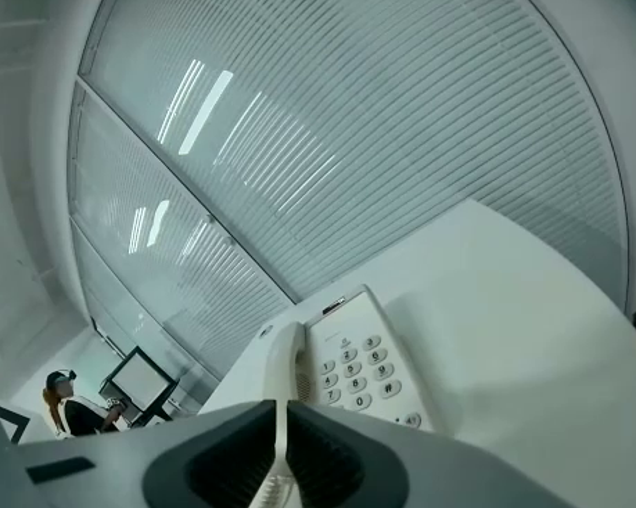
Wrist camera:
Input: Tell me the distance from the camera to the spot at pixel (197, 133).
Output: 23.6 inches
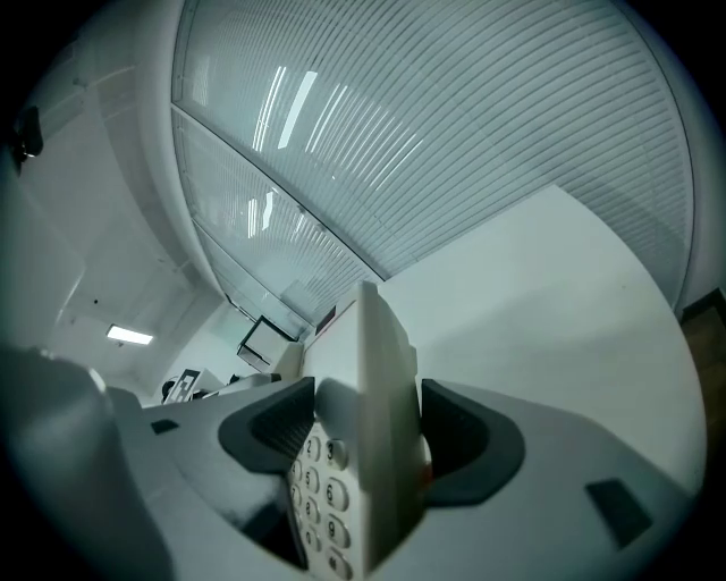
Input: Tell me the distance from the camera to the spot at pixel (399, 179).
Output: 16.5 inches
